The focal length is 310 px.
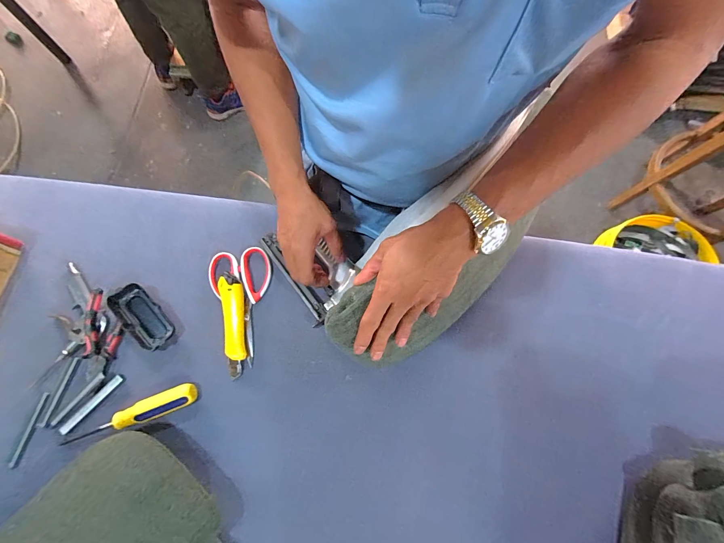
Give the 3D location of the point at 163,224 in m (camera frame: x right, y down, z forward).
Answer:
(-0.363, -0.085, 0.571)

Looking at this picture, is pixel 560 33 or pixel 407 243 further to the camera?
pixel 407 243

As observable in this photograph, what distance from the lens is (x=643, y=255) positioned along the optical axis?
0.56 meters

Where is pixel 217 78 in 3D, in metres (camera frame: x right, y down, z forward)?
(-0.638, -0.853, 1.388)

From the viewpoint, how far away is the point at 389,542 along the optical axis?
16.51 inches

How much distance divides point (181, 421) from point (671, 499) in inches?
24.77

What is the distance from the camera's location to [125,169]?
4.623 ft

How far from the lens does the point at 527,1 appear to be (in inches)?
7.15

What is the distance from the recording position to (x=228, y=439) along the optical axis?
0.46 meters

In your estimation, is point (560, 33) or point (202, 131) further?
point (202, 131)

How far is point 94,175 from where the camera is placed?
4.587 ft

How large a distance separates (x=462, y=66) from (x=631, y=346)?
1.781 feet

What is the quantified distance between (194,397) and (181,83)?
151.4cm

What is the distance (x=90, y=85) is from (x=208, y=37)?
760 mm

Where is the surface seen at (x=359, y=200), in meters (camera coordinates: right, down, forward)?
(-0.004, -0.105, 0.464)

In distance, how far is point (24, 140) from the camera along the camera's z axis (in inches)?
57.41

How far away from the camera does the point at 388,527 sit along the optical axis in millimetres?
427

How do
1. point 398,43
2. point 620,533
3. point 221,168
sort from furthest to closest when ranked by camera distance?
point 221,168
point 620,533
point 398,43

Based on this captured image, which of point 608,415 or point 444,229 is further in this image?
point 608,415

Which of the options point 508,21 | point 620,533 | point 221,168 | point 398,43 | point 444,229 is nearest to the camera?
point 508,21

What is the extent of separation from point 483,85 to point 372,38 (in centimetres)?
9.1

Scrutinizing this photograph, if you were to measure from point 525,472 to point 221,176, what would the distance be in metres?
1.50

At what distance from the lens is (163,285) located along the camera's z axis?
0.52m
